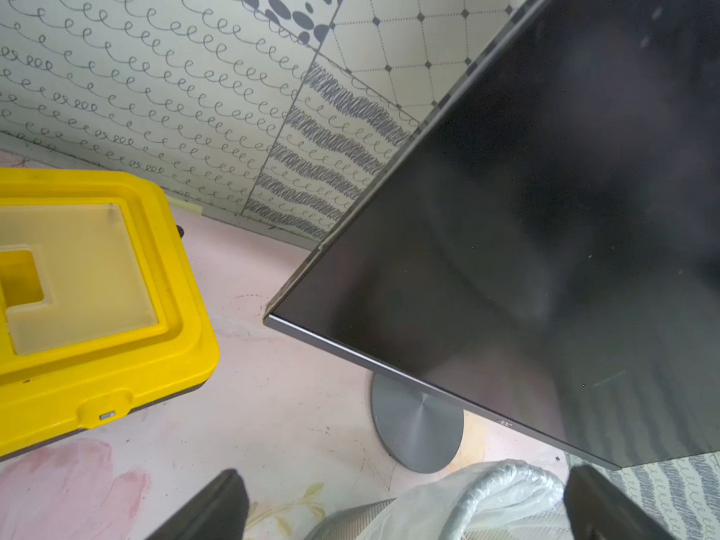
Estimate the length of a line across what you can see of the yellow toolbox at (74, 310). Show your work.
Actual size ~ 16.7 cm
Edges: (74, 171), (74, 431)
Size in the image = 431 - 171 = 260 px
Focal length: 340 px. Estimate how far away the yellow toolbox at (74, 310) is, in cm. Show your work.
Depth = focal length * actual size / size in the image = 340 * 16.7 / 260 = 21.8 cm
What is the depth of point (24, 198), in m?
0.220
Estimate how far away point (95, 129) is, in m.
0.395
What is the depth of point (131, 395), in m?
0.232
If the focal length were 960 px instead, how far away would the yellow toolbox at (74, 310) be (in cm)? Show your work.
Depth = focal length * actual size / size in the image = 960 * 16.7 / 260 = 61.7 cm
